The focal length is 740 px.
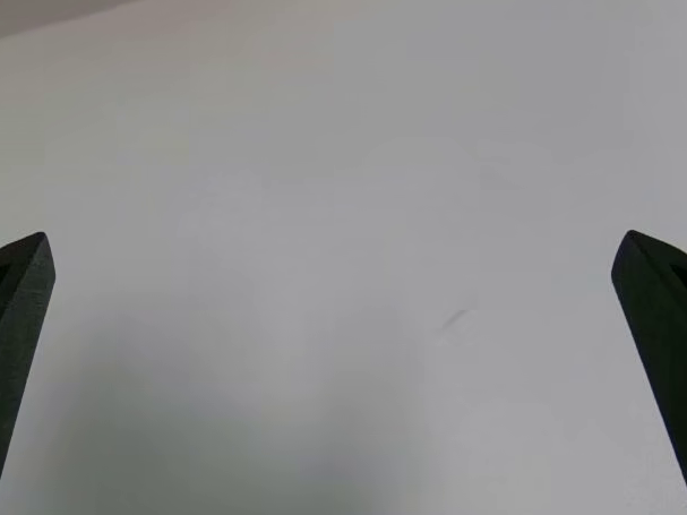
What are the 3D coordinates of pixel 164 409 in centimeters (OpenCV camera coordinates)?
(-6.9, 5.8, 27.3)

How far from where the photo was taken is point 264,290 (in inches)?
11.57

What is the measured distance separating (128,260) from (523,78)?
189 mm

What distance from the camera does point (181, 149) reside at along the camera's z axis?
0.325 metres

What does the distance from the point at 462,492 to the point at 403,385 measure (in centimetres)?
4.3

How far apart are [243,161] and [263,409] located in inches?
4.38

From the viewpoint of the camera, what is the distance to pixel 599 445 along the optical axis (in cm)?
26.4

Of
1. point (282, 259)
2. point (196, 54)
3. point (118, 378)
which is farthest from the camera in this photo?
point (196, 54)

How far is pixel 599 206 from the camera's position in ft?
1.005

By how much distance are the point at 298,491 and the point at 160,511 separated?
0.051 metres

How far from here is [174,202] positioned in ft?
1.027

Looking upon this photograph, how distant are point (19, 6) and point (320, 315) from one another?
0.763ft

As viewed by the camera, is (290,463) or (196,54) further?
(196,54)

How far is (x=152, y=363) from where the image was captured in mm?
281

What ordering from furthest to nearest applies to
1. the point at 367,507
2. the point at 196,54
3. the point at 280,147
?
the point at 196,54
the point at 280,147
the point at 367,507

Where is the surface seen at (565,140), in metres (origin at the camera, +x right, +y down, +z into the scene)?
(0.091, -0.048, 0.320)

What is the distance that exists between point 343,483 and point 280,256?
0.094 m

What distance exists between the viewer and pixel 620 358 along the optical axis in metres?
0.278

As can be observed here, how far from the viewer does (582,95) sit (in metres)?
0.330

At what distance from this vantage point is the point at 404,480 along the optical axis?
0.260m

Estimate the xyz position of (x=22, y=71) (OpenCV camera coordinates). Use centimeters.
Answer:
(-15.8, -9.1, 34.8)

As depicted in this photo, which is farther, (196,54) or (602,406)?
(196,54)

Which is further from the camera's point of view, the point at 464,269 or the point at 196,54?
the point at 196,54
